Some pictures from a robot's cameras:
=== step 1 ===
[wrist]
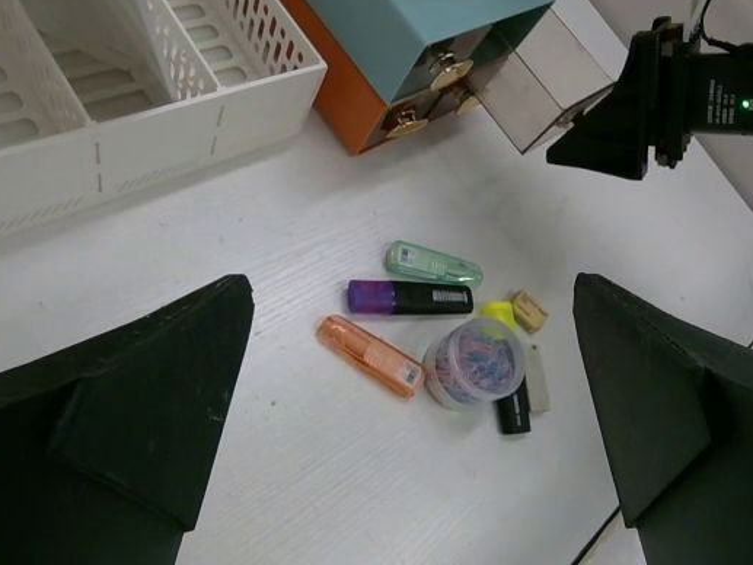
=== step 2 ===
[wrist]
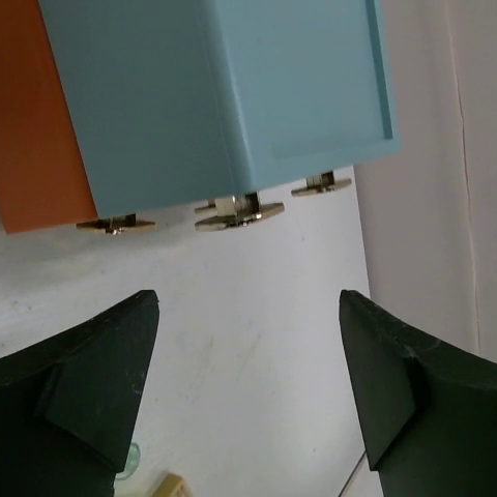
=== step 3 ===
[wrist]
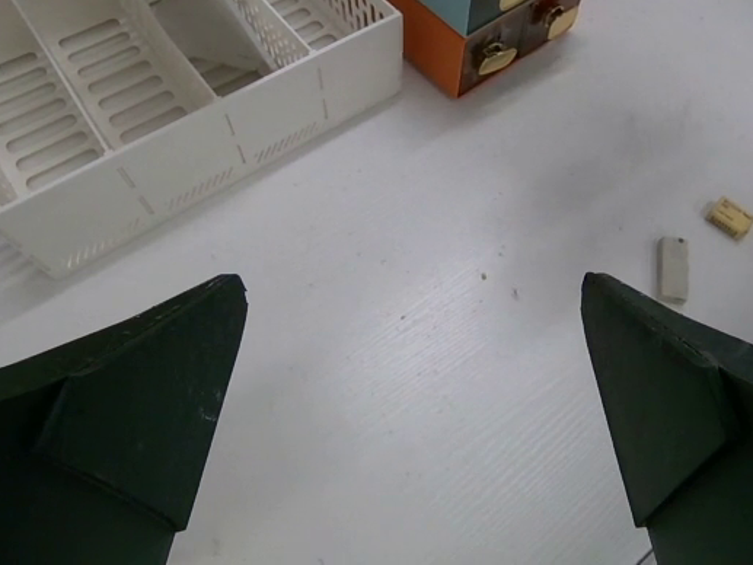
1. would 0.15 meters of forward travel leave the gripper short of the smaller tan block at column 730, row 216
Yes
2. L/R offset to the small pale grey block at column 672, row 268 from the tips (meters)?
Right: 0.197 meters
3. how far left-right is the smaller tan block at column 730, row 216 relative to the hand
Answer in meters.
Right: 0.254 meters
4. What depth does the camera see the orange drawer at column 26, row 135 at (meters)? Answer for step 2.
Approximately 0.157 meters
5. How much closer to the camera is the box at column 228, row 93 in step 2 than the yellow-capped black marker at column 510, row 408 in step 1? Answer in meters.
0.334 meters
